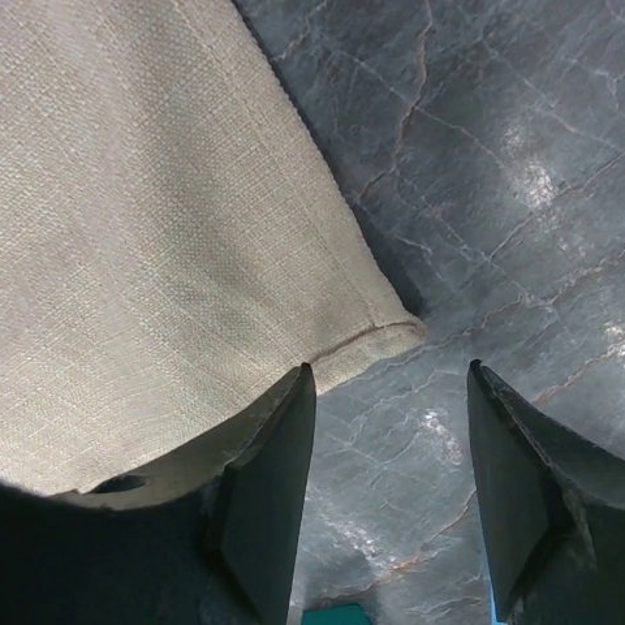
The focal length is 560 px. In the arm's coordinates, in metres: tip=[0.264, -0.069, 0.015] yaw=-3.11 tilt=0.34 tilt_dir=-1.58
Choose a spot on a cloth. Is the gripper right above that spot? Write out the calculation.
Cloth: at (110, 259)
Spot straight below the gripper: (390, 355)
Error right in the image ≈ -0.071 m
Error up in the image ≈ 0.030 m
Image right, in the arm's axes = (cos(yaw), sin(yaw)) = (cos(-3.11), sin(-3.11)) = (-1.000, -0.032)
Image up, in the arm's axes = (-sin(yaw), cos(yaw)) = (0.032, -1.000)
Move = error right × image right + error up × image up = -0.071 × (-1.000, -0.032) + 0.030 × (0.032, -1.000) = (0.072, -0.028) m
Goal = tip + move = (0.264, -0.069) + (0.072, -0.028) = (0.336, -0.097) m
Distance to move = √(0.072² + (-0.028)²) = 0.077 m
Lined up (within 0.02 m)? 0.077 ≥ 0.02, so no
